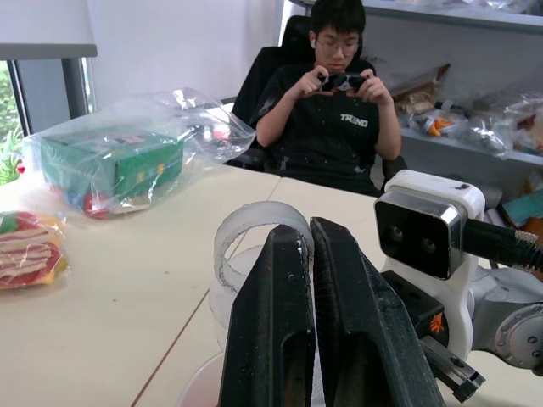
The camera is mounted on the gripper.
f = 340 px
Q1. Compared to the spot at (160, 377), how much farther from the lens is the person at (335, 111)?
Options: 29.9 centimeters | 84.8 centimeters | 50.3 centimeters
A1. 84.8 centimeters

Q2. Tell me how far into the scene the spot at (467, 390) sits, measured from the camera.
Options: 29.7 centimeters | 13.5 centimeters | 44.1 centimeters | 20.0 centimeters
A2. 13.5 centimeters

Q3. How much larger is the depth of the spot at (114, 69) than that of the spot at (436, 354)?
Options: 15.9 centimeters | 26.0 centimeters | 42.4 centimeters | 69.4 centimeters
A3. 69.4 centimeters

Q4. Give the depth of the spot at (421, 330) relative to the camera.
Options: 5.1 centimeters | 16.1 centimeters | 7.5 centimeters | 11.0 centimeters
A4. 16.1 centimeters

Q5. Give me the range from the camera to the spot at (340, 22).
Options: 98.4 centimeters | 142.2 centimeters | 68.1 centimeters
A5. 98.4 centimeters

